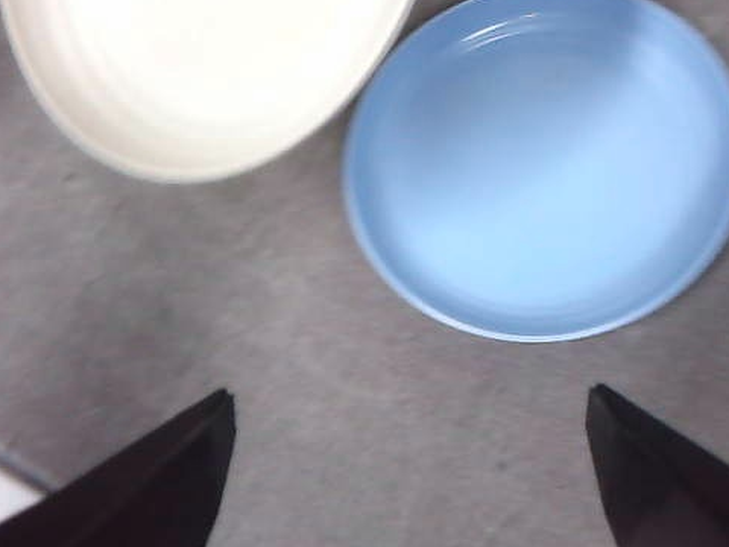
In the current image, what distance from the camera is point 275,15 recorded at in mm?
275

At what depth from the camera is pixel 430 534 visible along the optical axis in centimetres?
32.5

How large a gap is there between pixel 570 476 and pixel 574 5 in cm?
24.9

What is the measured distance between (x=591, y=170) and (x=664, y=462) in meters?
0.28

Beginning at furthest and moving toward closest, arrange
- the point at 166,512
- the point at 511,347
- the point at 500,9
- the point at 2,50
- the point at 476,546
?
the point at 2,50 → the point at 500,9 → the point at 511,347 → the point at 476,546 → the point at 166,512

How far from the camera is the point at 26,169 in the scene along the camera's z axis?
45.1cm

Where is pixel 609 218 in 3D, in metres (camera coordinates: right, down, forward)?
(0.125, -0.028, 0.341)

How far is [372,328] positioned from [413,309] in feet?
0.08

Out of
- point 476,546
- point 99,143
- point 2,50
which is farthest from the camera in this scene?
point 2,50

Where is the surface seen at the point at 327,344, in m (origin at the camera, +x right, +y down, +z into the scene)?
(-0.019, 0.037, 0.365)

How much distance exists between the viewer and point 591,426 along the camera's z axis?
0.12 metres

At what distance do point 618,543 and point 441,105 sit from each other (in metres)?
0.31

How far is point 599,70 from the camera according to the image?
36.5 cm

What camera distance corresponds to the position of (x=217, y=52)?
288 millimetres

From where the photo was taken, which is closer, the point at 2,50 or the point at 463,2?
the point at 463,2

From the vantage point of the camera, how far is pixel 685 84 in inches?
13.56

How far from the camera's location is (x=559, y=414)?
32.5cm

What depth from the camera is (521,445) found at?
0.33m

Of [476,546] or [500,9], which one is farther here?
[500,9]

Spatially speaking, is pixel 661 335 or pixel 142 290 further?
pixel 142 290

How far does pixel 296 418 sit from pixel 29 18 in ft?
0.73

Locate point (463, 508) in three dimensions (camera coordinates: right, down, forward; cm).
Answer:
(4.7, 11.0, 32.4)

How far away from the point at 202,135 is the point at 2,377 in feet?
0.72
